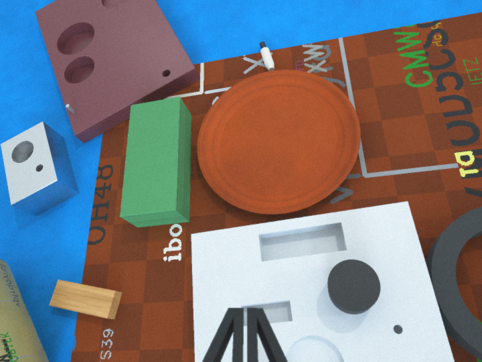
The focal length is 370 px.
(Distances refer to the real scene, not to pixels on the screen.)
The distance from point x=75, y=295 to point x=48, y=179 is 4in.
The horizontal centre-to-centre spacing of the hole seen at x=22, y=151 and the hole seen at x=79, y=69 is 4in.
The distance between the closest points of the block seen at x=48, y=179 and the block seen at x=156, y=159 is 3in.
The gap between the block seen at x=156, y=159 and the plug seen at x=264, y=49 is 3in.
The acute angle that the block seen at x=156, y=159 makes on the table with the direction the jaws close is 87 degrees.
